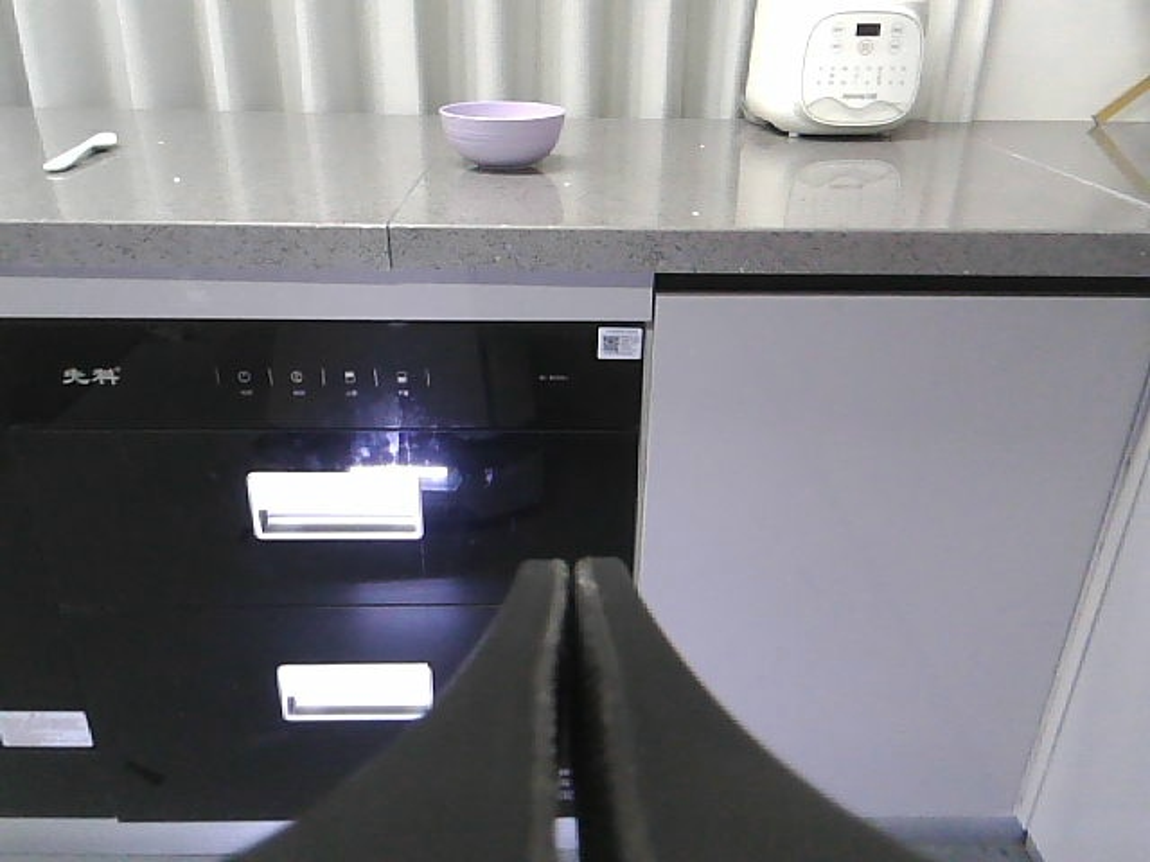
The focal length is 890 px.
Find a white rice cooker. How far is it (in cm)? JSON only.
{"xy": [838, 67], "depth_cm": 109.6}
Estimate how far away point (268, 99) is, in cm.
134.9
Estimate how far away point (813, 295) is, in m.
0.78
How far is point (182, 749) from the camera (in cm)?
101.0
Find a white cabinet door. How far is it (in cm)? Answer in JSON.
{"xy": [879, 539], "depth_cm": 89.5}
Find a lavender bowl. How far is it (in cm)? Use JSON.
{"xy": [502, 135], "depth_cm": 90.4}
